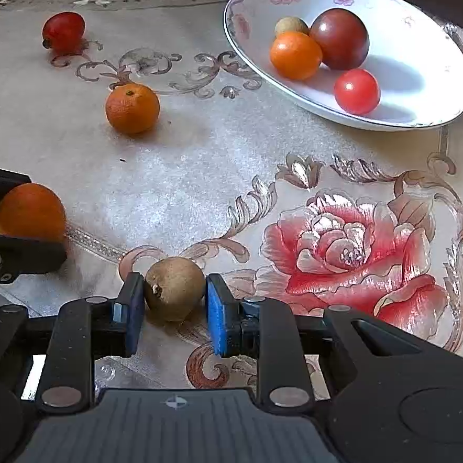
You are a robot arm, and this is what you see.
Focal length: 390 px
If the picture were gradually cropped from its left side, which of the small red tomato at (355, 89) or the small brown fruit at (175, 281) would survive longer?
=> the small red tomato
If the small red tomato at (355, 89) tows the small brown fruit at (175, 281) behind it, which way is the pair heading in the image, right or left?
=> right
Which vertical line of a 3x3 composition grid lies farther from the white flowered plate at (422, 73): right or left?
=> left
In a camera frame with z pointing forward, is the z-offset from the small red tomato at (355, 89) to the small brown fruit at (175, 281) negative or positive?
=> negative
